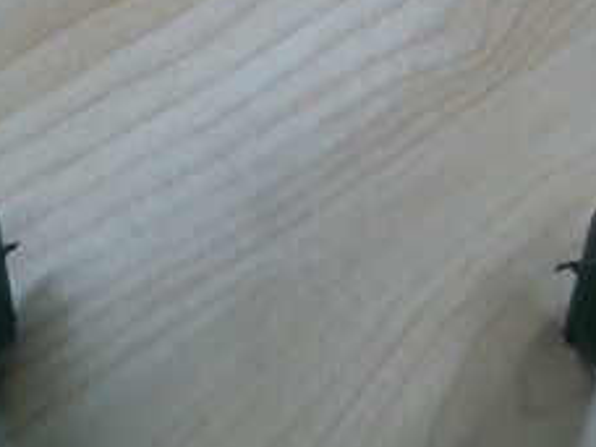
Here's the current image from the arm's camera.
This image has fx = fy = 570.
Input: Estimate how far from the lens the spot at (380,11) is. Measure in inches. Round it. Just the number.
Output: 5
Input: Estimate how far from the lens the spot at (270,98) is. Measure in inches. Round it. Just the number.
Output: 5
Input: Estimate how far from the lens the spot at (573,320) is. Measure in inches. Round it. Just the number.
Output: 4
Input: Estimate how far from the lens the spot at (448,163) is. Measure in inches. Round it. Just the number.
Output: 5
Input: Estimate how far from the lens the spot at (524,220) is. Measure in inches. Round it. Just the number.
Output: 4
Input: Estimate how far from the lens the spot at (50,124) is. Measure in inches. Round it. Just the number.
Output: 4
